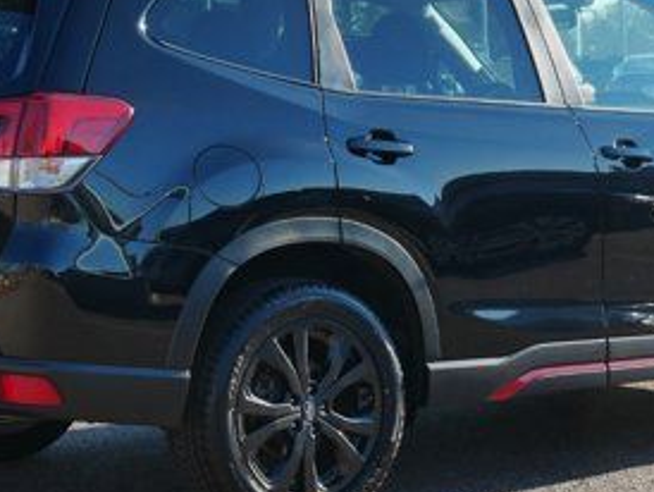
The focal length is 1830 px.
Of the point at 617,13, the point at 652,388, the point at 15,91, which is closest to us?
the point at 15,91

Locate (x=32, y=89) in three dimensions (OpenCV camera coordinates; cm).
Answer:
(-80, -43, 502)

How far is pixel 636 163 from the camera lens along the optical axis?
609cm

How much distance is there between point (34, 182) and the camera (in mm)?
4985

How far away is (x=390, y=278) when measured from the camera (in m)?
5.56

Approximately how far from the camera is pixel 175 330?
5112 millimetres

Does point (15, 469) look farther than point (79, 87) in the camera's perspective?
Yes

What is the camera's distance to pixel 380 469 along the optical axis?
5.53m

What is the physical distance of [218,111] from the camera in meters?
5.22

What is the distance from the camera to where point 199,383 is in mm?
5204

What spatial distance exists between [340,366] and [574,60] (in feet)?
4.69

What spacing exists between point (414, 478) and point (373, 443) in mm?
796

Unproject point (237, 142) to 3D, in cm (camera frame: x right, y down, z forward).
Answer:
(-26, -30, 523)

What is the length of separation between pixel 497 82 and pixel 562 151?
1.01 feet

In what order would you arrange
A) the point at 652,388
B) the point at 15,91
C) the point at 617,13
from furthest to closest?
1. the point at 652,388
2. the point at 617,13
3. the point at 15,91

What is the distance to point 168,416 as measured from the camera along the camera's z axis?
5137 millimetres

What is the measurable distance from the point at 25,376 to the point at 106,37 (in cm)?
97

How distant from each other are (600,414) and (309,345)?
7.44 feet

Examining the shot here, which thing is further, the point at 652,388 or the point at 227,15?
the point at 652,388

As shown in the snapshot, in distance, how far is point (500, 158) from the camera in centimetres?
574

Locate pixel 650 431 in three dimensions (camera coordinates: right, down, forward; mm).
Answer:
(1240, 709, 6961)

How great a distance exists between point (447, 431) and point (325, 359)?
1748 mm

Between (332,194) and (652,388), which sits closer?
(332,194)
